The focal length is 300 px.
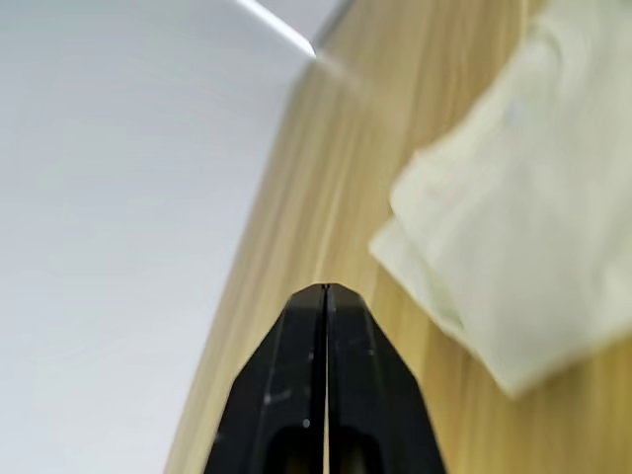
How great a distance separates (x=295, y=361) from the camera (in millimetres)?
62

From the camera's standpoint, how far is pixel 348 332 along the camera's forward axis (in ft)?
0.224

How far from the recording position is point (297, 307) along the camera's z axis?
77 mm

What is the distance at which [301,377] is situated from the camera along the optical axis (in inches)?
2.32
